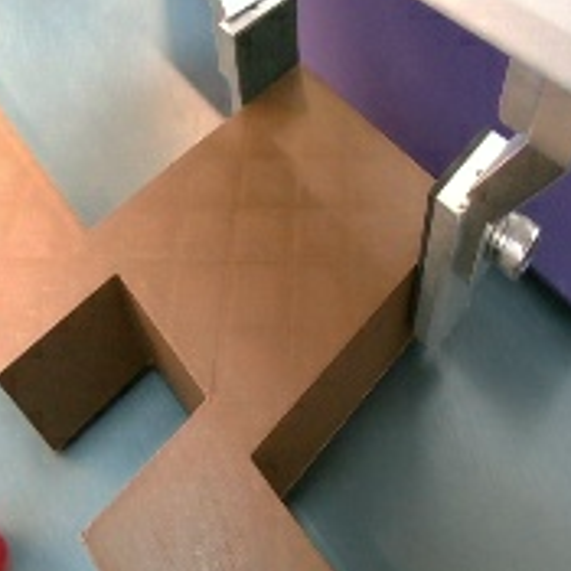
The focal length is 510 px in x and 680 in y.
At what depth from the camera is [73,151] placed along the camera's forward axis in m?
0.190

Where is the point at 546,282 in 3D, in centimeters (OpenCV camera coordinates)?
(8.5, -0.1, 16.1)

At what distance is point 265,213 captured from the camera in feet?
0.463

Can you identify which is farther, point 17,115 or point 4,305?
point 17,115

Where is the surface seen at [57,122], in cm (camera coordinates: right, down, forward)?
(-8.4, -4.5, 19.7)

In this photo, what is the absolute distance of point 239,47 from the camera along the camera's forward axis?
151 mm

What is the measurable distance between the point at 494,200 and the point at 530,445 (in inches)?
2.27

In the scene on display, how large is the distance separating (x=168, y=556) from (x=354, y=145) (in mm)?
98

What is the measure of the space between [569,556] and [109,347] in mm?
129

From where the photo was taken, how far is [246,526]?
0.332ft

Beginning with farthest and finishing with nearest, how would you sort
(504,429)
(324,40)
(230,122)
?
1. (324,40)
2. (230,122)
3. (504,429)

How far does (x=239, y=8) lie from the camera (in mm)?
152

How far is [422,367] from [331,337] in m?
0.039

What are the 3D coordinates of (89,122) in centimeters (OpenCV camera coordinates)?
(-7.2, -4.5, 19.7)

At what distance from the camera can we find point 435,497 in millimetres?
128

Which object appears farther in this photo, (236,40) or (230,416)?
(236,40)

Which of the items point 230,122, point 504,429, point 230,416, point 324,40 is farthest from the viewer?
point 324,40

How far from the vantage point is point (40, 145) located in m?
0.192

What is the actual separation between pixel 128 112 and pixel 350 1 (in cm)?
8.8

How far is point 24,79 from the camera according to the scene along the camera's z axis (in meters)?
0.209

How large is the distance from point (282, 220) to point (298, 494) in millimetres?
55

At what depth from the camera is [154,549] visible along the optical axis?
100mm
